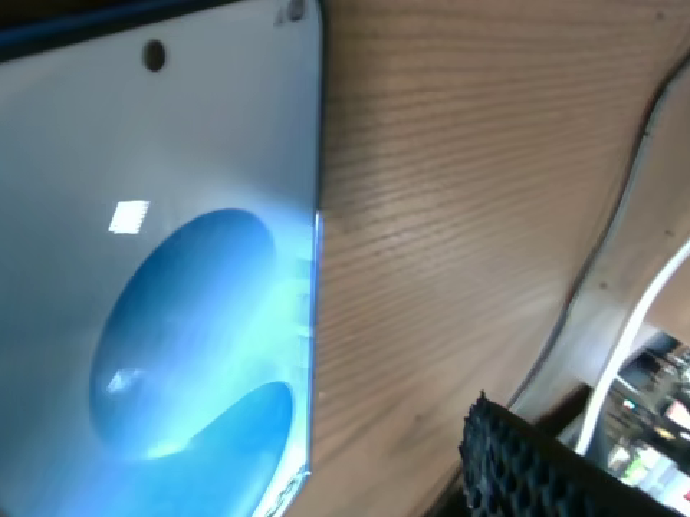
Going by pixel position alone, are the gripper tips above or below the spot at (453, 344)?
The gripper tips appear below the spot at (453, 344) in the photo.
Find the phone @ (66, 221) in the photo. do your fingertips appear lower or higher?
In the photo, the fingertips appear lower than the phone @ (66, 221).
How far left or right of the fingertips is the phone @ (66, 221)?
31 millimetres to the left, roughly.
